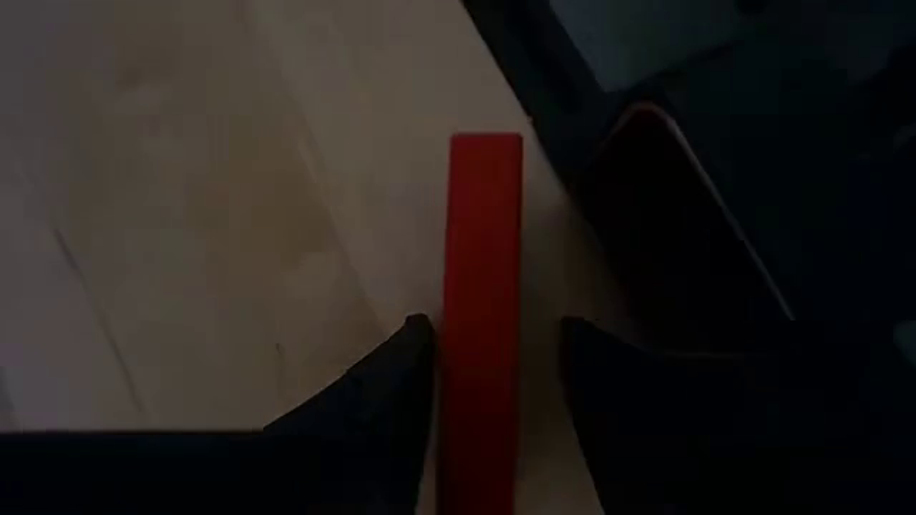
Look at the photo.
Lining my fingers up with the red block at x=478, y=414 takes a sideways move of 7 millimeters to the left.
